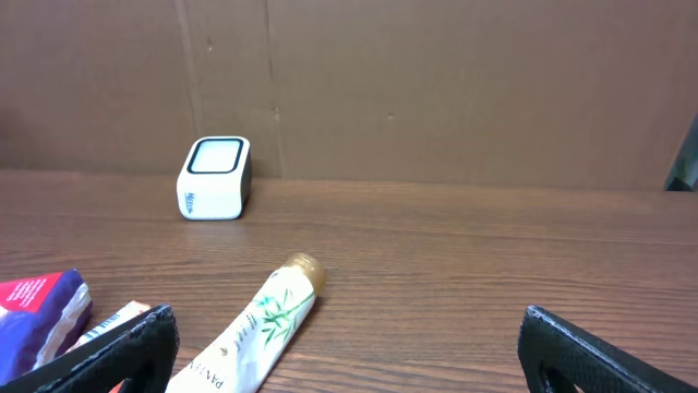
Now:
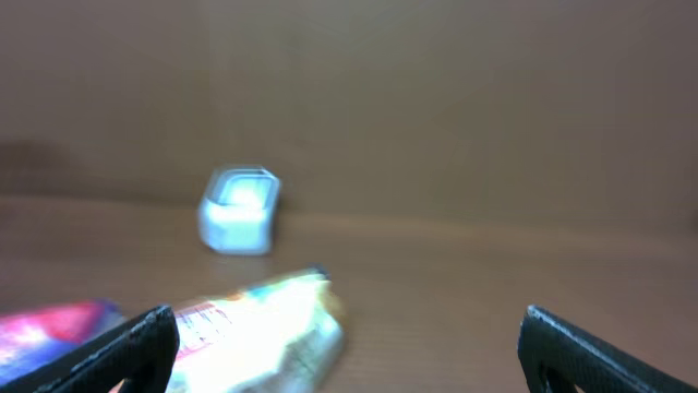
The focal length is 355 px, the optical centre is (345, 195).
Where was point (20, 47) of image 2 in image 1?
out of view
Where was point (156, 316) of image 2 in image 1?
on the gripper
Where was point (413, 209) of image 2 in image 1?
[392, 173]
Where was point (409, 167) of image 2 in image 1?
[386, 130]
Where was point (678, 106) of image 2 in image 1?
[652, 63]
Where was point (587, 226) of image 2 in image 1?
[561, 186]
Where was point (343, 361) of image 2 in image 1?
[318, 321]
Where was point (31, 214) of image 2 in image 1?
out of view
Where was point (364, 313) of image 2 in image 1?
[340, 275]
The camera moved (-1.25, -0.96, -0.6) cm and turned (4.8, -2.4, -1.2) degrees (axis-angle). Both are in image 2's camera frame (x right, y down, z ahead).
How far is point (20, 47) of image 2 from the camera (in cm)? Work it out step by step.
Same point in image 1: out of view, so can't triangulate
Depth ≈ 64.7 cm
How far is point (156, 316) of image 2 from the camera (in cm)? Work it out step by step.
Same point in image 1: it moves with the camera, so can't triangulate
Depth ≈ 8.6 cm
